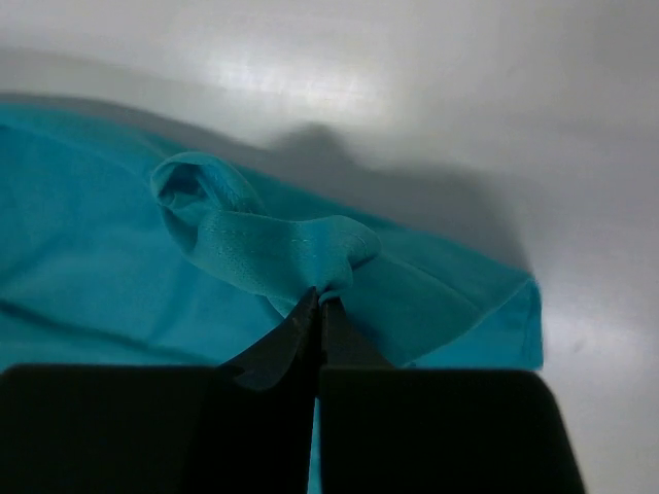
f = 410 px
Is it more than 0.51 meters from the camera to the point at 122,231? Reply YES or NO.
NO
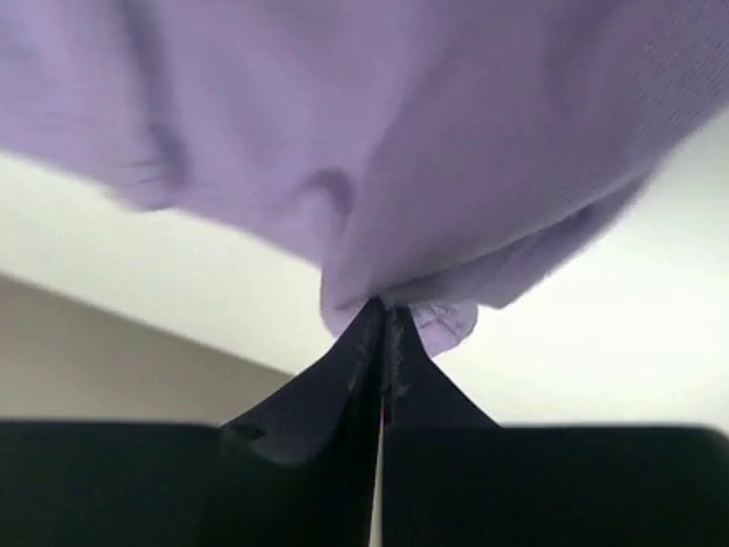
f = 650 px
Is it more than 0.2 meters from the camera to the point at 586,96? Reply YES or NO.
NO
